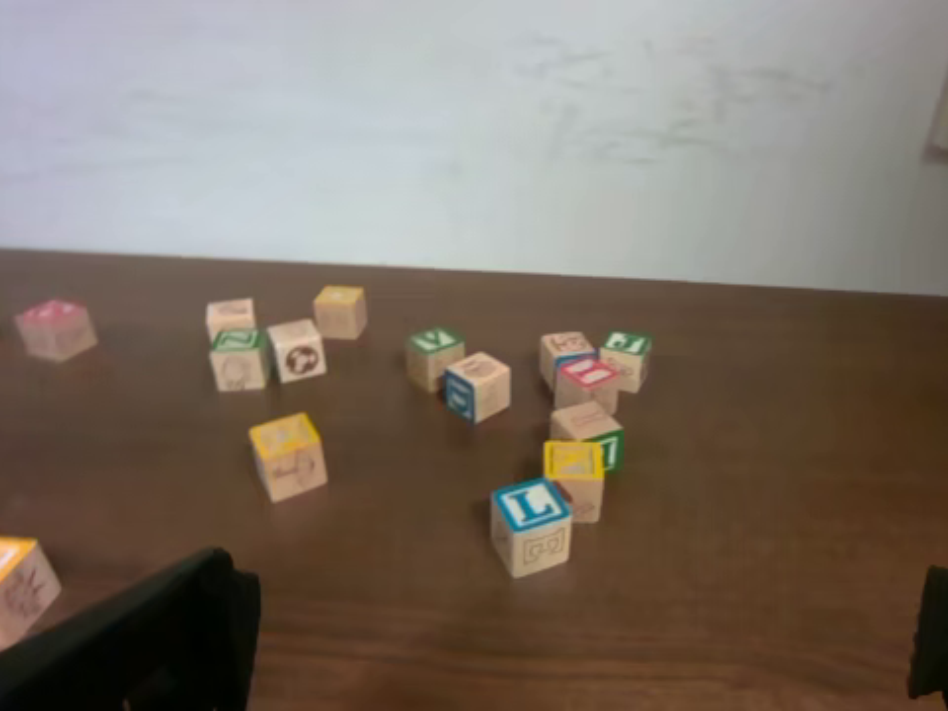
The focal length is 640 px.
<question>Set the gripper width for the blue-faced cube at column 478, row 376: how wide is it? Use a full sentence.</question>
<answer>In reality, the blue-faced cube at column 478, row 376 is 4.2 cm wide.</answer>
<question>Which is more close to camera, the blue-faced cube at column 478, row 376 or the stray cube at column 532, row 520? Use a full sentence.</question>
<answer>Of the blue-faced cube at column 478, row 376 and the stray cube at column 532, row 520, the camera is closer to the stray cube.</answer>
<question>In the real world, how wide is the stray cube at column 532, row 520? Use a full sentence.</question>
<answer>The stray cube at column 532, row 520 is approximately 3.9 cm in width.</answer>
